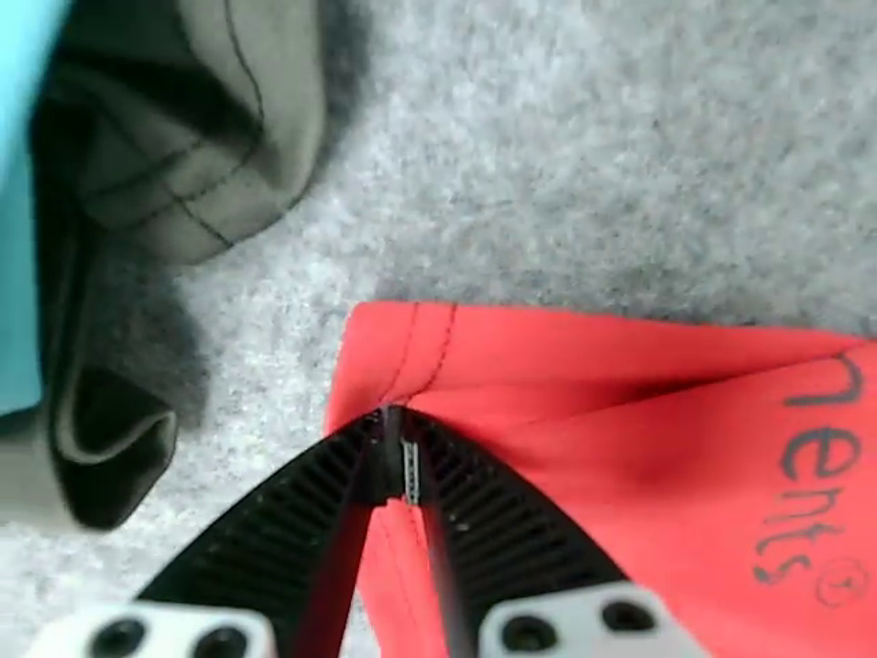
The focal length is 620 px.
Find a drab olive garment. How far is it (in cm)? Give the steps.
Position in the image: (184, 117)
Endpoints: (45, 130), (321, 130)
Apparent span = 321 − 45 = 276 px
Real span ≈ 4.5 cm
Distance from the camera = focal length × real span ÷ apparent span = 620 × 4.5 ÷ 276 = 10.1 cm
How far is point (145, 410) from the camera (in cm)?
11.5
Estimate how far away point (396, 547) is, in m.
0.14
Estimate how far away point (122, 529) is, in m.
0.14
